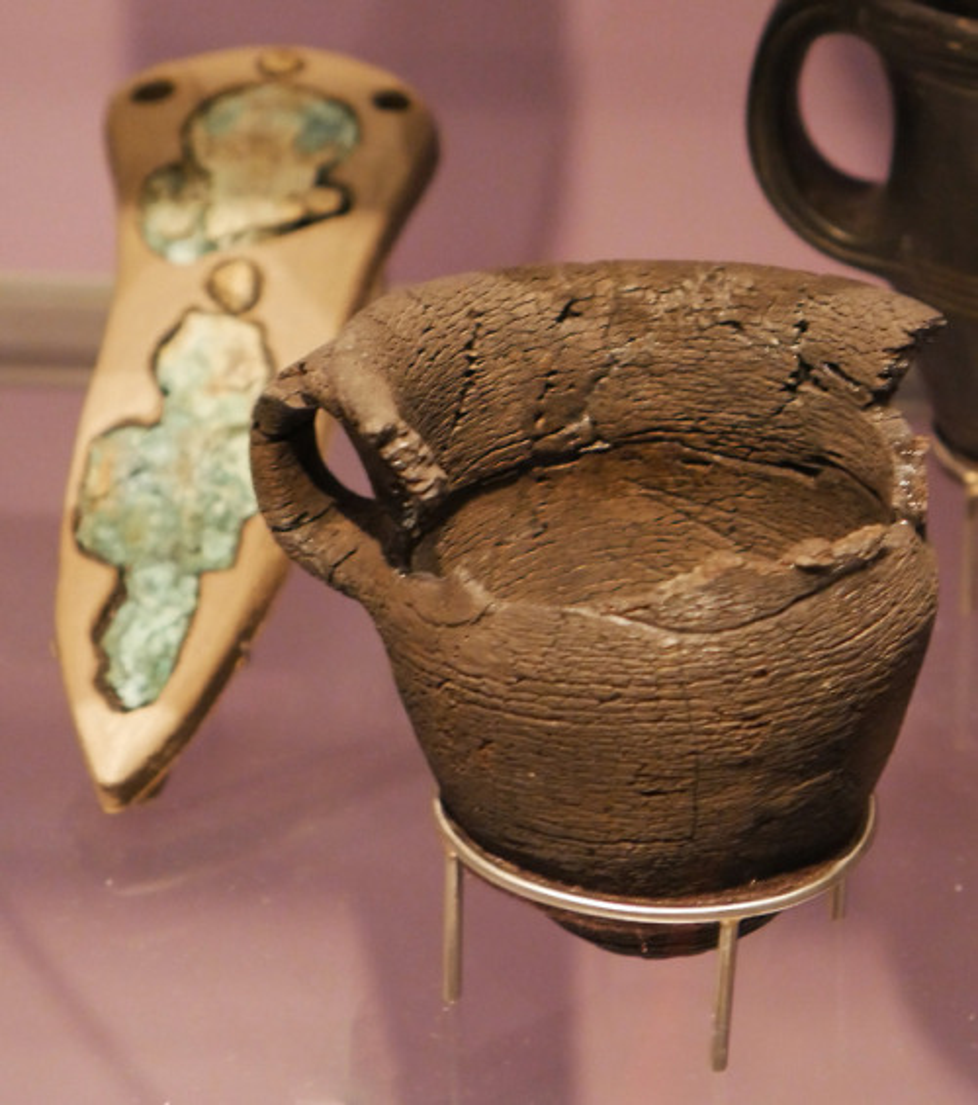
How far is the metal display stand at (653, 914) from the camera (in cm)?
41.3
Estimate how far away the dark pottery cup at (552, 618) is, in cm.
41.4
